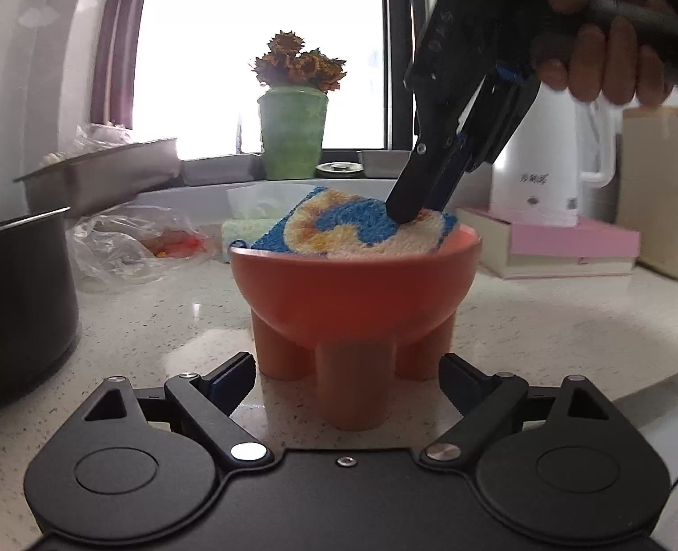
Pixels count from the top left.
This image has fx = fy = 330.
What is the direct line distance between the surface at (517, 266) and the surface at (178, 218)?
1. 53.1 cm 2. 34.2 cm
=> 1
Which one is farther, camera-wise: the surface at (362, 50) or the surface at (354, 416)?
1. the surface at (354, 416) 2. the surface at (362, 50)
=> 2
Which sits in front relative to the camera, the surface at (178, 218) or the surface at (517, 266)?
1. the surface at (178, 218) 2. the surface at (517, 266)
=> 2
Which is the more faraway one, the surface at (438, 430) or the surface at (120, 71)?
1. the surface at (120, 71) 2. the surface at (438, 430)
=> 1
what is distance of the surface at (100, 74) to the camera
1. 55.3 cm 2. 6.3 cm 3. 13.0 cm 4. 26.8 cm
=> 1
